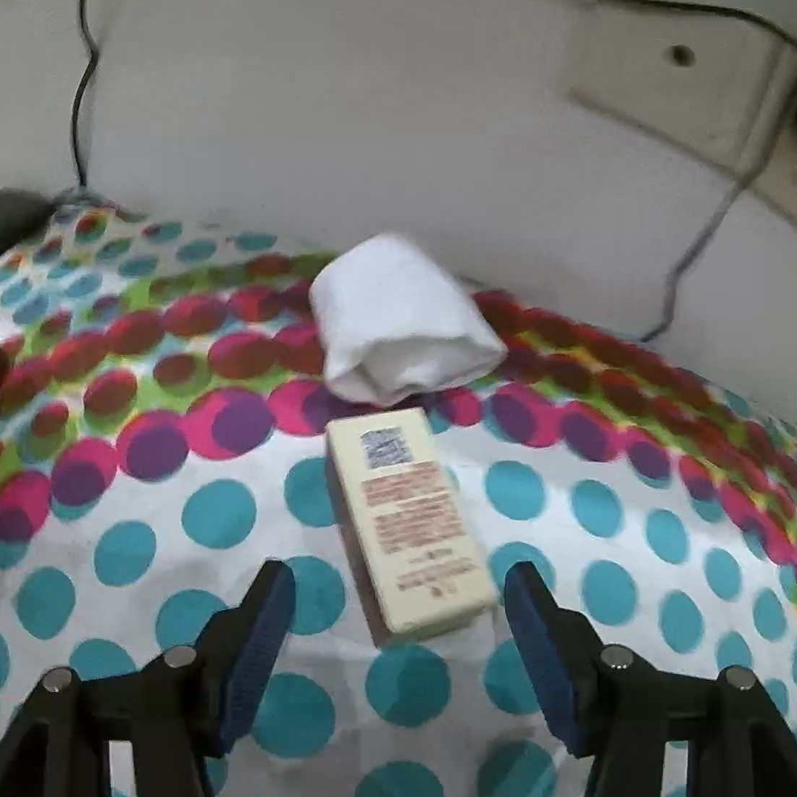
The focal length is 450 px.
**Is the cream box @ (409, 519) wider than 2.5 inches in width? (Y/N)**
N

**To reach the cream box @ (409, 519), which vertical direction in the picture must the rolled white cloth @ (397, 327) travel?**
Down

